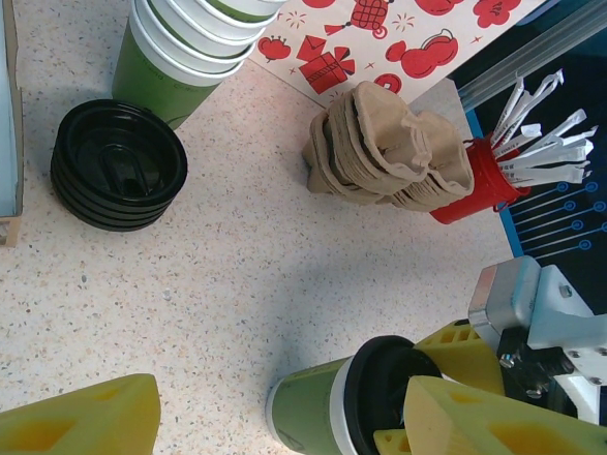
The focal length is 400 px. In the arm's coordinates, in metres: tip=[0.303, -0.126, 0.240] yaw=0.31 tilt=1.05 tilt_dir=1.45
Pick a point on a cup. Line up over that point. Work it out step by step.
Cup: pixel (180, 23)
Where the gripper would land: (79, 417)
Offset right in the image ≈ -0.014 m, ignoring height (the point only appears right of the landing spot because of the viewpoint)
Offset up in the image ≈ 0.216 m
Image right, in the arm's axes = (cos(yaw), sin(yaw)) = (cos(0.31), sin(0.31)) = (0.952, 0.305)
Image up, in the arm's axes = (-sin(yaw), cos(yaw)) = (-0.305, 0.952)
Move = offset right * image right + offset up * image up = -0.014 * (0.952, 0.305) + 0.216 * (-0.305, 0.952) = (-0.079, 0.201) m
Goal = tip + move = (0.303, -0.126) + (-0.079, 0.201) = (0.224, 0.075) m
Length of the move = sqrt((-0.079)^2 + 0.201^2) = 0.216 m
Lined up before the move (within 0.02 m)? 0.216 >= 0.02, so no
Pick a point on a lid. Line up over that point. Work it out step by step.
Lid: pixel (121, 152)
Where the gripper would land: (79, 417)
Offset right in the image ≈ -0.015 m, ignoring height (the point only appears right of the landing spot because of the viewpoint)
Offset up in the image ≈ 0.182 m
Image right, in the arm's axes = (cos(yaw), sin(yaw)) = (cos(0.31), sin(0.31)) = (0.952, 0.305)
Image up, in the arm's axes = (-sin(yaw), cos(yaw)) = (-0.305, 0.952)
Move = offset right * image right + offset up * image up = -0.015 * (0.952, 0.305) + 0.182 * (-0.305, 0.952) = (-0.070, 0.169) m
Goal = tip + move = (0.303, -0.126) + (-0.070, 0.169) = (0.233, 0.043) m
Length of the move = sqrt((-0.070)^2 + 0.169^2) = 0.183 m
Lined up before the move (within 0.02 m)? 0.183 >= 0.02, so no
